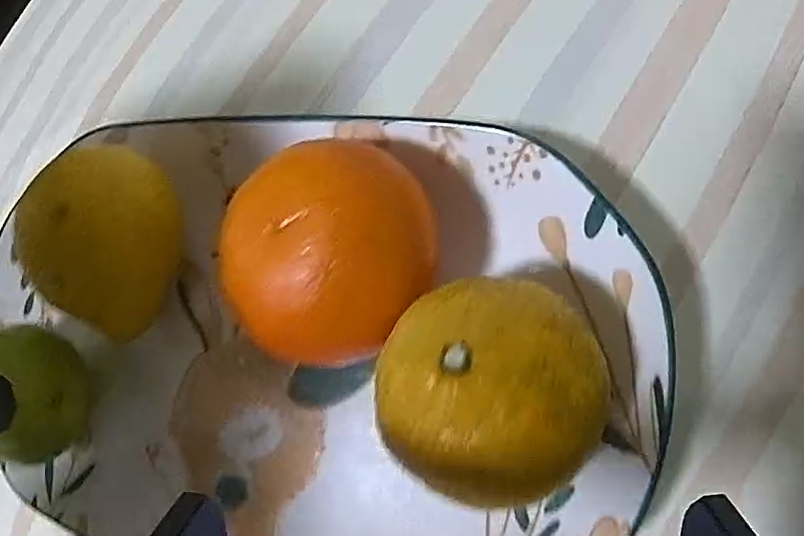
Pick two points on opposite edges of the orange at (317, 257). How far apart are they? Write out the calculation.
Actual size: about 6.4 cm
Opposite edges: (248, 338), (400, 161)
Size in pixels = sqrt((400 - 248)^2 + (338 - 161)^2) = 233 px
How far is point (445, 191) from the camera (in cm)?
18.7
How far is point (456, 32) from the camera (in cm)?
21.2
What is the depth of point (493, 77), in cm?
20.6
